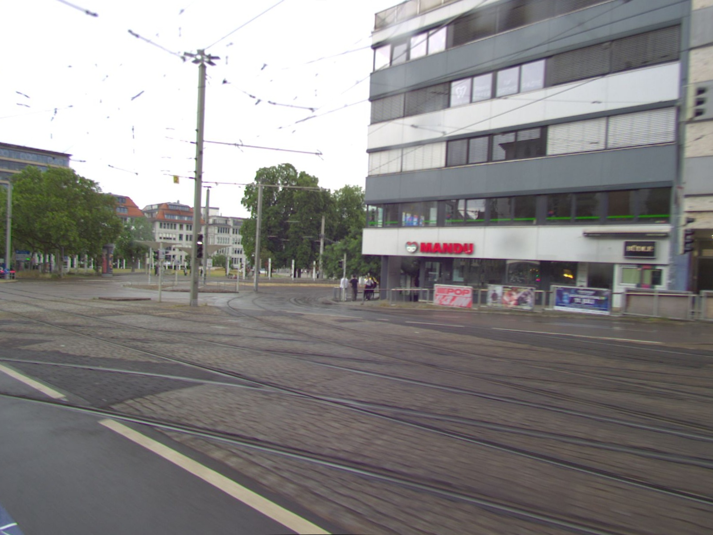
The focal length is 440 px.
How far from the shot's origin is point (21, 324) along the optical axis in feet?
38.1

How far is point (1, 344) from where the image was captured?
27.8 feet

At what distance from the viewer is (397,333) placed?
35.0ft

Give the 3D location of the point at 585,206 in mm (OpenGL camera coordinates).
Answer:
(12202, 3162, -24723)

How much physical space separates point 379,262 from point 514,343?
77.4 feet

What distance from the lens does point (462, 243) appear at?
23372 millimetres

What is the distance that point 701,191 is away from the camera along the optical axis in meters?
17.6

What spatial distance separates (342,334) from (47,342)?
20.1 ft

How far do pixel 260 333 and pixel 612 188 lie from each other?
1660 centimetres

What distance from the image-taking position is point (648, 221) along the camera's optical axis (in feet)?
61.2

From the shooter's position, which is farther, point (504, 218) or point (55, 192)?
point (55, 192)

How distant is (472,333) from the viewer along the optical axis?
10517mm

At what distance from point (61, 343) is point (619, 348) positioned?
10683 millimetres

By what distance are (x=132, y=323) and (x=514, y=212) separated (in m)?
22.1

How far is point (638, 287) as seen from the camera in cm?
1635

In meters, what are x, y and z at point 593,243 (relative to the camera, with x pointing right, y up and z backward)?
(10.08, 0.99, -19.79)

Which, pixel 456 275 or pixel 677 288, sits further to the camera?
pixel 456 275

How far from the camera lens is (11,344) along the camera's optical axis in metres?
8.41

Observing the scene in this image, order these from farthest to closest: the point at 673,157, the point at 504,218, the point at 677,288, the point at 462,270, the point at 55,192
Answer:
1. the point at 55,192
2. the point at 462,270
3. the point at 504,218
4. the point at 673,157
5. the point at 677,288

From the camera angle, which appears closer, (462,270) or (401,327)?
(401,327)

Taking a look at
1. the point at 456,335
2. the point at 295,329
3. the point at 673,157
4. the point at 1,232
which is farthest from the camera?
the point at 1,232

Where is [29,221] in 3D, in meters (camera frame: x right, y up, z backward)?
(-41.99, 5.75, -54.18)

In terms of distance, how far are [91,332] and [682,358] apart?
11977mm
